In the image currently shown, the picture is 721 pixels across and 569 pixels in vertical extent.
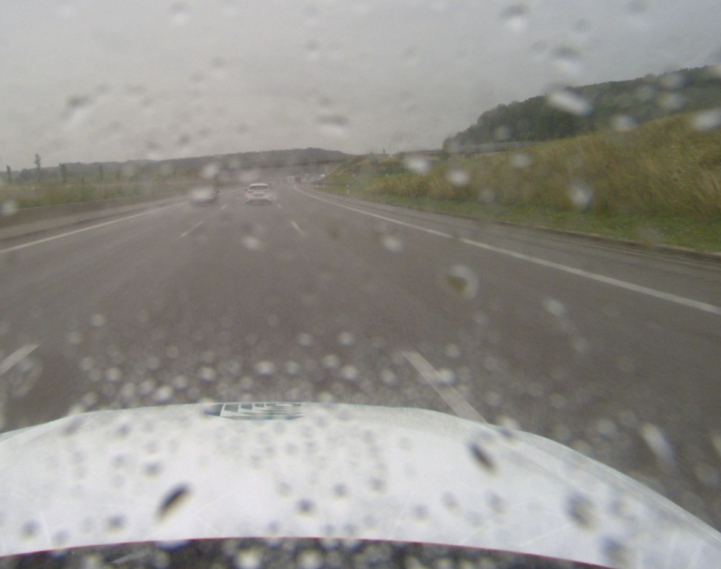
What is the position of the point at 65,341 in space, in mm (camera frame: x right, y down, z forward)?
(-2873, 577, 5466)

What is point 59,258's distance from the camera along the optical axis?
1129 centimetres

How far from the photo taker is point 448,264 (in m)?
11.1

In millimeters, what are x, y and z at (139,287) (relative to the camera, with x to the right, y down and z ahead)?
(-3218, 73, 8217)

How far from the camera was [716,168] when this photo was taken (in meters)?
18.3

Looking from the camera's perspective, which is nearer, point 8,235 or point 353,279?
point 353,279

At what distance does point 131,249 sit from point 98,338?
808 centimetres

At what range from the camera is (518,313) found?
7280 mm

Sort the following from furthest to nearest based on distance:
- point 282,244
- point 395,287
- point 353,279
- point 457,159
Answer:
1. point 457,159
2. point 282,244
3. point 353,279
4. point 395,287

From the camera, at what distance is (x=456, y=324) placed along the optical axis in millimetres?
6710

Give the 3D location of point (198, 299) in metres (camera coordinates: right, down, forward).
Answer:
(-2.14, 0.20, 7.58)

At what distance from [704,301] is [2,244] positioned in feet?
47.3

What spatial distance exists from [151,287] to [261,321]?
2.68 m

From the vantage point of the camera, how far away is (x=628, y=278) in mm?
9906

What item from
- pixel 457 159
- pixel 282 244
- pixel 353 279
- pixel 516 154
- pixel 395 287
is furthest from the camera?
pixel 457 159

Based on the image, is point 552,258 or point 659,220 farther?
point 659,220

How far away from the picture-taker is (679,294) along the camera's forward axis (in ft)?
28.5

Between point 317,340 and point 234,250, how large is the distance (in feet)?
24.6

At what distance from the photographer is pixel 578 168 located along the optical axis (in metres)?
26.0

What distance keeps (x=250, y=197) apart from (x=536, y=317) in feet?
102

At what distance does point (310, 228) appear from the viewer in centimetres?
1882

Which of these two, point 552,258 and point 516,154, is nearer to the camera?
point 552,258

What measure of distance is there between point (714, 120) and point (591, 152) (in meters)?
5.33
